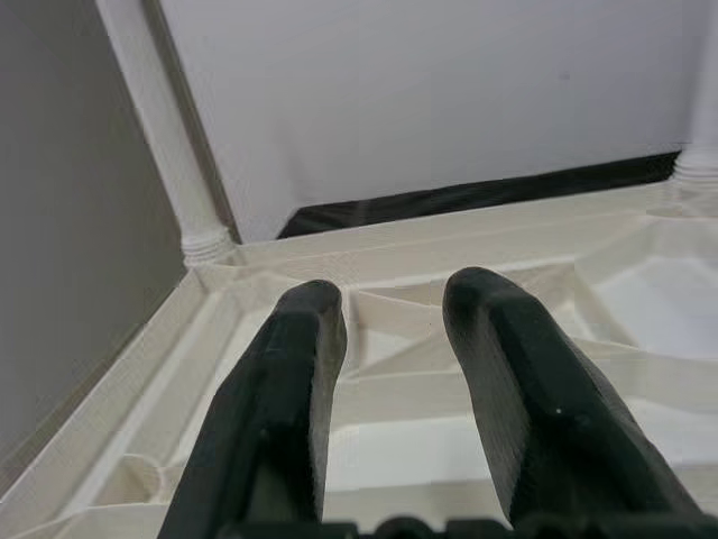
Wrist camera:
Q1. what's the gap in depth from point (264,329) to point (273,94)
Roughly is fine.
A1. 0.59 meters

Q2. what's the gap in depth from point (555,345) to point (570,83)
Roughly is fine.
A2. 0.52 meters

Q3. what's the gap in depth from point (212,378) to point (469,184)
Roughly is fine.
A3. 0.33 meters

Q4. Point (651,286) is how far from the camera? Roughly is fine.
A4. 0.32 meters

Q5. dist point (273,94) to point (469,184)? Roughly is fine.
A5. 0.31 meters

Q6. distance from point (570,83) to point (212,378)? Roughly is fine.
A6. 0.56 meters

